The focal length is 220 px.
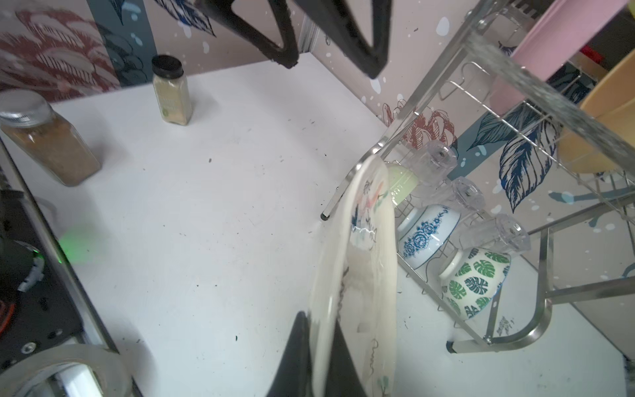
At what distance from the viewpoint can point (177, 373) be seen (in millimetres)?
266

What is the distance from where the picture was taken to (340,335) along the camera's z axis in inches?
3.06

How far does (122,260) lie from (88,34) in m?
0.394

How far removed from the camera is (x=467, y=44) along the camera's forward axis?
0.187 metres

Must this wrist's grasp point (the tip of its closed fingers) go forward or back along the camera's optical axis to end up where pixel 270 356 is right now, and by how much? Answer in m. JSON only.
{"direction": "forward", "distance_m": 0.209}

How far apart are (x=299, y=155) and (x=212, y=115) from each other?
0.201m

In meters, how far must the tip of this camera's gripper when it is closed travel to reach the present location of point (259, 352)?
0.265

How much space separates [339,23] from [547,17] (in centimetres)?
21.8

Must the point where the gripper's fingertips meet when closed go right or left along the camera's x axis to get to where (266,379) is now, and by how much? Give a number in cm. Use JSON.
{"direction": "left", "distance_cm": 6.4}

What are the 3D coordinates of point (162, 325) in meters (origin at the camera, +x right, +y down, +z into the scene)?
(-0.195, 0.154, 0.284)

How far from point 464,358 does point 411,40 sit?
66.7cm

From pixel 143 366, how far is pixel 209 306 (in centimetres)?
8.5

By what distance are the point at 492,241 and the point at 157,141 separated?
0.613 meters

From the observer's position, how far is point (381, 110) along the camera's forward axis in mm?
706

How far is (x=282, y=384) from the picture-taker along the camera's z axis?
0.060 metres

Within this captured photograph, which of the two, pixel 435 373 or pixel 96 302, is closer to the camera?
pixel 96 302

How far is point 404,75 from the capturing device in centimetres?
62.2

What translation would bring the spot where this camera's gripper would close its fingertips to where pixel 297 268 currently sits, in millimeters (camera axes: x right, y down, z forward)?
(-30, 63, 279)

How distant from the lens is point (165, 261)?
0.318 meters

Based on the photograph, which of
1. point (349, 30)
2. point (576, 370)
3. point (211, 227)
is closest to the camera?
point (349, 30)

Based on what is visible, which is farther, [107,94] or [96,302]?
[107,94]

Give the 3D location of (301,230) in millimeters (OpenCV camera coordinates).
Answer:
(-27, 60, 410)

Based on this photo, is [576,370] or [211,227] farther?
[576,370]

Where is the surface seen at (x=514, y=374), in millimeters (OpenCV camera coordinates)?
(362, 306, 408)

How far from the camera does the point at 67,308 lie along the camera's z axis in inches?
10.18

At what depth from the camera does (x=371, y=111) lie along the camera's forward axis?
727 millimetres

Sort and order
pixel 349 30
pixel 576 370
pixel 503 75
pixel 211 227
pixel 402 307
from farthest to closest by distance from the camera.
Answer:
1. pixel 576 370
2. pixel 402 307
3. pixel 211 227
4. pixel 503 75
5. pixel 349 30
